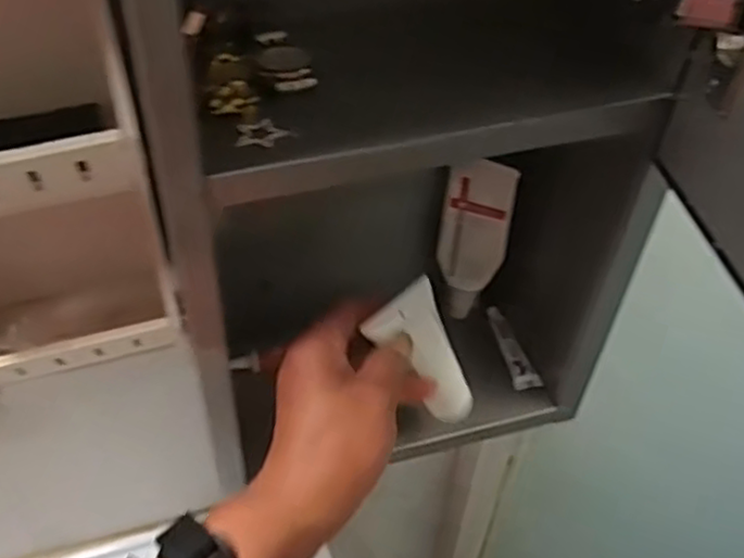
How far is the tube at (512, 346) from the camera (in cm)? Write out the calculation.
Edge pixels: (492, 306), (529, 390)
Real size ≈ 6.7 cm
Apparent size = sqrt((529 - 492)^2 + (390 - 306)^2) = 92 px
Focal length ≈ 740 px
Distance = focal length * real size / apparent size = 740 * 6.7 / 92 = 53.9 cm
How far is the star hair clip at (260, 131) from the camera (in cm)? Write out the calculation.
Edge pixels: (236, 131), (293, 132)
Real size ≈ 2.4 cm
Apparent size = sqrt((293 - 236)^2 + (132 - 131)^2) = 57 px
Distance = focal length * real size / apparent size = 740 * 2.4 / 57 = 31.2 cm
